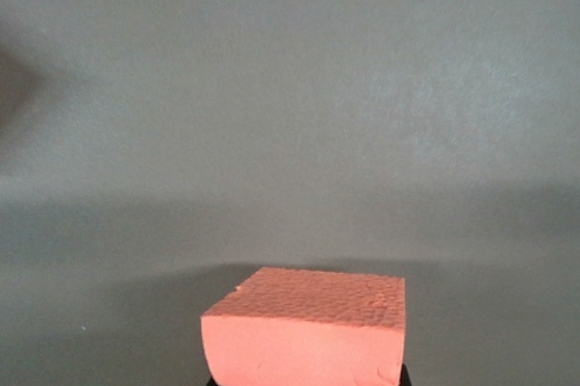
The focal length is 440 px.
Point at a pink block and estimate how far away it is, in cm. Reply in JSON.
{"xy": [305, 344], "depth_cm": 12.7}
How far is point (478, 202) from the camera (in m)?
0.239
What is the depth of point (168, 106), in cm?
21.0
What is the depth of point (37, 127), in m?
0.204
